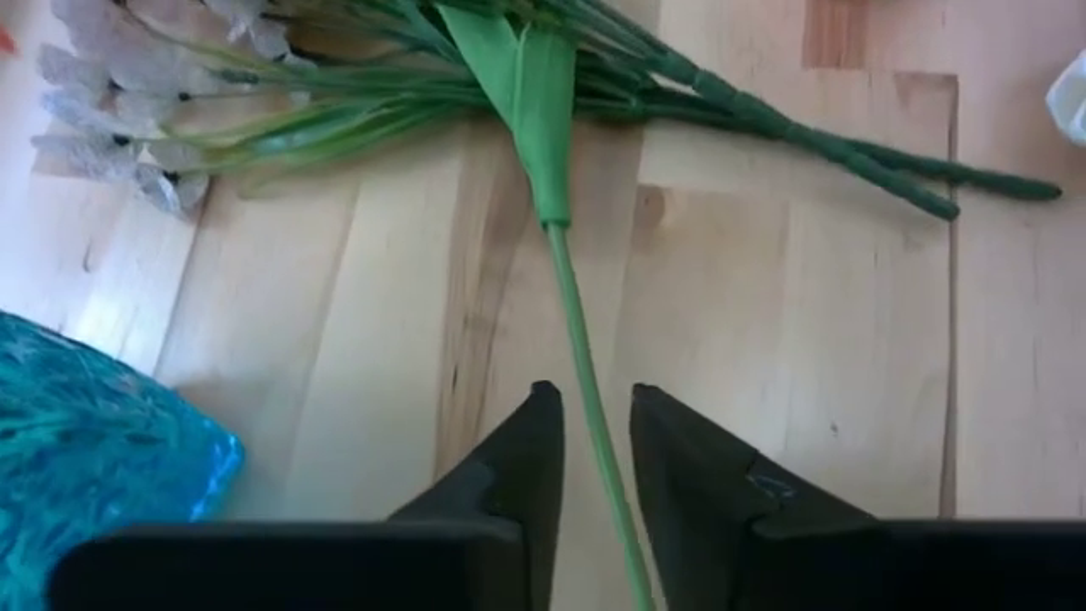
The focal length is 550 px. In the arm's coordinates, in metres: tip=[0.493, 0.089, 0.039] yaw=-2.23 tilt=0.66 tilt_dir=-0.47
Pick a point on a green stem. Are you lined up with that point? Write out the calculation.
Green stem: at (576, 340)
Spot straight below the gripper: (608, 424)
Offset right in the picture: about -0.007 m
Offset up in the picture: about 0.022 m
Picture right, in the arm's axes = (cos(yaw), sin(yaw)) = (cos(-2.23), sin(-2.23)) = (-0.612, -0.790)
Picture up, in the arm's axes = (-sin(yaw), cos(yaw)) = (0.790, -0.612)
Move = offset right * picture right + offset up * picture up = -0.007 * (-0.612, -0.790) + 0.022 * (0.790, -0.612) = (0.022, -0.008) m
Goal = tip + move = (0.493, 0.089) + (0.022, -0.008) = (0.515, 0.081) m
Length of the move = sqrt(0.022^2 + (-0.008)^2) = 0.023 m
Lined up (within 0.02 m)? 0.023 >= 0.02, so no
